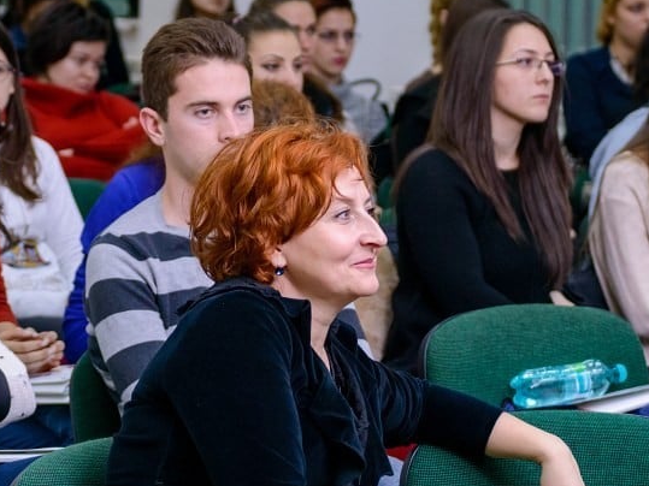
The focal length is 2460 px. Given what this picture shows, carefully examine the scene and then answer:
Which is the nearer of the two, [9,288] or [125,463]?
[125,463]

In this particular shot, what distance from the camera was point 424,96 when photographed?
773 centimetres

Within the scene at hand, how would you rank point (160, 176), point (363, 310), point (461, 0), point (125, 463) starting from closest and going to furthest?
point (125, 463)
point (160, 176)
point (363, 310)
point (461, 0)

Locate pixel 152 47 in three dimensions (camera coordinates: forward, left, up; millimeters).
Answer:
(4260, 299, 340)

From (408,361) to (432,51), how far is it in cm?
487

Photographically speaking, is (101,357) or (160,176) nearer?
(101,357)

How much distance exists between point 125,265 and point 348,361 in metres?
0.74

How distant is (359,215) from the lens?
3032 mm

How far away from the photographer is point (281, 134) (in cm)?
303

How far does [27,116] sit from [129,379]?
7.90 feet

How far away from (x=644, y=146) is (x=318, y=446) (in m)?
3.14

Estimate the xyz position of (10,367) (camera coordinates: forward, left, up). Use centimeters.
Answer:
(401, 51, -20)

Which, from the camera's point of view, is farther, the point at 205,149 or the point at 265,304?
the point at 205,149

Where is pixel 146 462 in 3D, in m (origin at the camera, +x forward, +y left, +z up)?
(2.77, 0.20, -0.25)

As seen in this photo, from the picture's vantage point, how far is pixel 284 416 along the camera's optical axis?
107 inches

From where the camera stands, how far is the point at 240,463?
2.66 m

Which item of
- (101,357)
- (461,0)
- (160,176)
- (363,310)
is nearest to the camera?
(101,357)

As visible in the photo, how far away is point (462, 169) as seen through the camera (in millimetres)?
5365

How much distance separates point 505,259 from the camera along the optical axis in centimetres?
531

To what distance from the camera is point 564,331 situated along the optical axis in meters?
4.32

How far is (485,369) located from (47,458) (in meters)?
1.36

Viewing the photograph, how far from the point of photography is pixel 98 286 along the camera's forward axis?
3.82 m

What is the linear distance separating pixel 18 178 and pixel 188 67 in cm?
170
